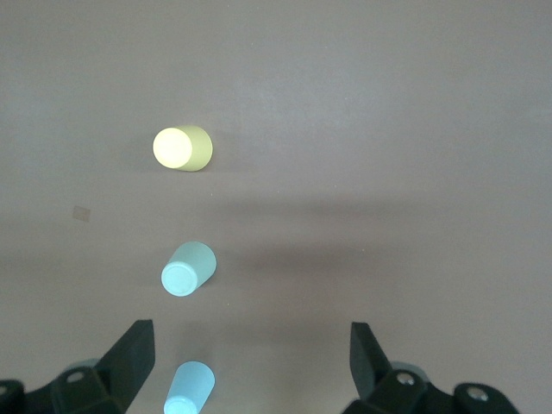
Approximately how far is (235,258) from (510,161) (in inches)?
18.73

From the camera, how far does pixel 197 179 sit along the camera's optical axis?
0.56 m

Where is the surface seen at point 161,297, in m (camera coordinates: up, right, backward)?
(-0.160, -0.210, -0.601)

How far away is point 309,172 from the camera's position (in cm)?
54.8

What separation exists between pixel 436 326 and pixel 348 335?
0.504ft

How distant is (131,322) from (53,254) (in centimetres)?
18.8

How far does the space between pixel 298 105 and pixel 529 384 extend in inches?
24.95

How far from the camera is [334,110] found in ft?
1.74

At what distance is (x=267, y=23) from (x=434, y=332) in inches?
23.07

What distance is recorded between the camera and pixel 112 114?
21.65 inches

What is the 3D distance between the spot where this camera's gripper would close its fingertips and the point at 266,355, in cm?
49.2

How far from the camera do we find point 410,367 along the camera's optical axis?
0.58 metres

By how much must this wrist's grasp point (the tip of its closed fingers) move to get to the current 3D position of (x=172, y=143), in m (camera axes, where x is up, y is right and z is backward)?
(0.151, -0.137, -0.305)

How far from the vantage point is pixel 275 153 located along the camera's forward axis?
1.790 feet

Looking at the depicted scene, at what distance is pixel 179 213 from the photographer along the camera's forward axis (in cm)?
57.2

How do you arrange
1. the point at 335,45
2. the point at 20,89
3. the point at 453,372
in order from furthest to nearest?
the point at 453,372
the point at 20,89
the point at 335,45

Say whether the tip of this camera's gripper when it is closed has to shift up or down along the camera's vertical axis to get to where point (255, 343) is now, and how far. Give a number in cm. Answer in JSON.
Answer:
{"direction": "down", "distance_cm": 18.7}

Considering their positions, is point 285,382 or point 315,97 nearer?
point 315,97

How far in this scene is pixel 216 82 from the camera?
532 millimetres

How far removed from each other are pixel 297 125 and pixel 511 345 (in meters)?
0.53

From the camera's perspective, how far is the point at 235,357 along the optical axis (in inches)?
24.15

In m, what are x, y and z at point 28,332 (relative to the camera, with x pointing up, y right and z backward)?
(-0.236, -0.474, -0.629)

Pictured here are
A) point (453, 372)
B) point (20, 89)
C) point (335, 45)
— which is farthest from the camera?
point (453, 372)

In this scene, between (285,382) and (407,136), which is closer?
(407,136)

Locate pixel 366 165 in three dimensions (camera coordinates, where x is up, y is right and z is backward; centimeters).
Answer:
(7.0, 14.2, -54.0)

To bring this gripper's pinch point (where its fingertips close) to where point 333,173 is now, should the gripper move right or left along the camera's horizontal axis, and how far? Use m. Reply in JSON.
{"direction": "right", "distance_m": 0.101}

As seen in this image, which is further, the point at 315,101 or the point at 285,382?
the point at 285,382
